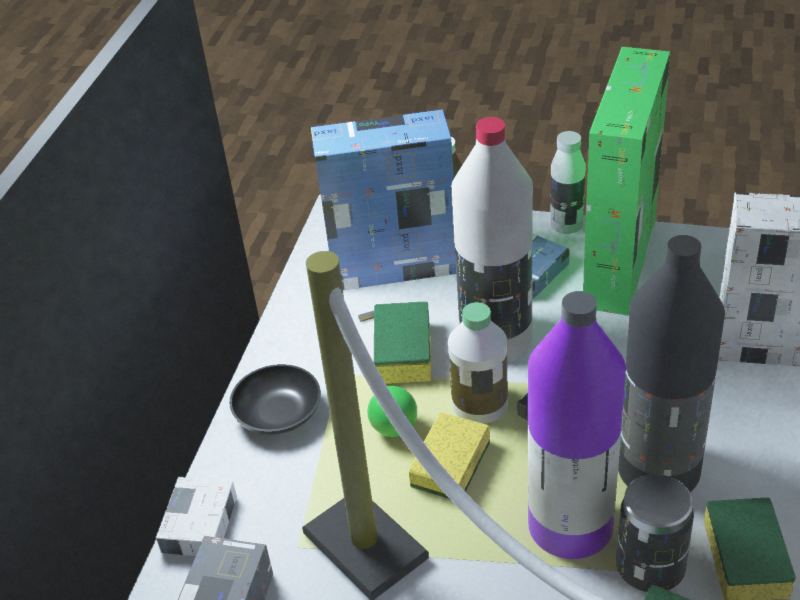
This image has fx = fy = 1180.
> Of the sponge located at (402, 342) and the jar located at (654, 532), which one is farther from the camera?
the sponge
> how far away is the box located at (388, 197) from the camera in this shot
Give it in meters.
1.44 m
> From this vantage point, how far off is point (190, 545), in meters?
1.22 m
